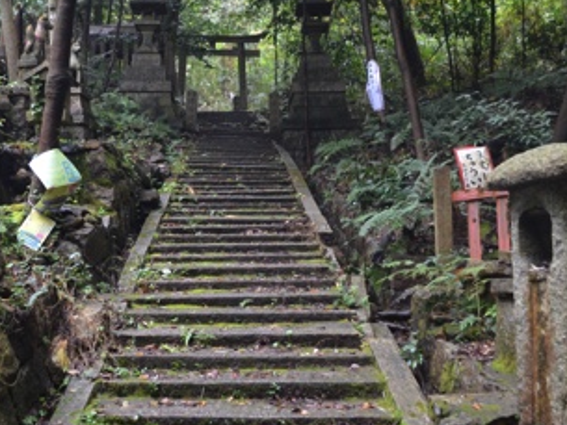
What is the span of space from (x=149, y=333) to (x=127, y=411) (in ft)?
4.32

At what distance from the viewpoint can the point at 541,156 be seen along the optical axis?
3.95 meters

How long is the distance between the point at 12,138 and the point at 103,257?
2.84 m

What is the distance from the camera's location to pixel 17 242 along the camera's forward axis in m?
6.92

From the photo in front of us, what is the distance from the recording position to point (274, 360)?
6149 millimetres

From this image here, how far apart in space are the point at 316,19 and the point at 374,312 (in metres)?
10.6

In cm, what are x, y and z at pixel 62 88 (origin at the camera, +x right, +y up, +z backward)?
(-279, 157, -823)

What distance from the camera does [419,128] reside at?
1086cm

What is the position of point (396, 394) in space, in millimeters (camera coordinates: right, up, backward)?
(931, -1516, -5540)

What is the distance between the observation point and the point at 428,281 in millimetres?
7783

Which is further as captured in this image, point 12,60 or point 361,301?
point 12,60

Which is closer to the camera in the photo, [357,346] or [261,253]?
[357,346]

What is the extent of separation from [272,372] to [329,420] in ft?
3.15

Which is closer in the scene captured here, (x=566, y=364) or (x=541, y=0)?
(x=566, y=364)

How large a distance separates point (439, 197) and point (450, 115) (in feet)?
19.0

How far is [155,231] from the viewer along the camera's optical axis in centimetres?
963

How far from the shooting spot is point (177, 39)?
18.3 m

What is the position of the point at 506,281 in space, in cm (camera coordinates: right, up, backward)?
(182, -58, -567)

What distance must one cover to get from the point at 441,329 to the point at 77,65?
24.2ft

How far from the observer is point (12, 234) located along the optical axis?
7098mm

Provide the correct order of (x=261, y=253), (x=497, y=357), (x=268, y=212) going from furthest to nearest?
1. (x=268, y=212)
2. (x=261, y=253)
3. (x=497, y=357)

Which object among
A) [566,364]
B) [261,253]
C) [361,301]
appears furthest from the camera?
[261,253]

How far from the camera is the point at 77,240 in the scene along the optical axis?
770 centimetres
